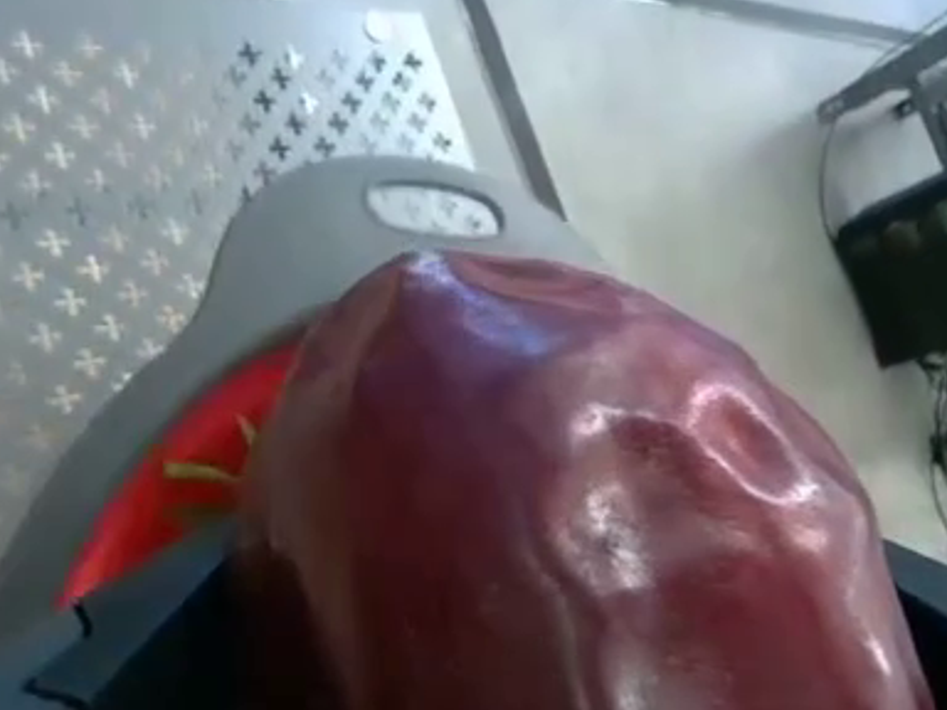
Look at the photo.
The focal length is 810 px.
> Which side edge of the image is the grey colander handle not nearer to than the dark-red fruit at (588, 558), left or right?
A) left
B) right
B)
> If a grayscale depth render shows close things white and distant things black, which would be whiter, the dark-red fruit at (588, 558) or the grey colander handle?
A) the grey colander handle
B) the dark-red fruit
B)
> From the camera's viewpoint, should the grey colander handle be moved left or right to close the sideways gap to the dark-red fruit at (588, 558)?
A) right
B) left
A)
